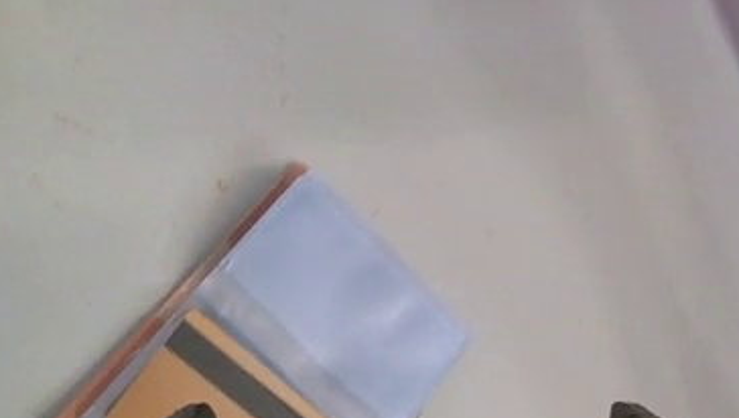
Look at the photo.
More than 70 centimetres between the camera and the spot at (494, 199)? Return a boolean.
false
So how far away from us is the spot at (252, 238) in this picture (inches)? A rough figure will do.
Roughly 13 inches.
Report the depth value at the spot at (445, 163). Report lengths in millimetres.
The spot at (445, 163) sits about 431 millimetres away.
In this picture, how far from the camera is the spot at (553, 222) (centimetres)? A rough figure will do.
Roughly 46 centimetres from the viewpoint.
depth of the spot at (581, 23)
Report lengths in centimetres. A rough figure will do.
It's about 57 centimetres away.
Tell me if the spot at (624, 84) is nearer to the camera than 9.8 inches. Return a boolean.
false
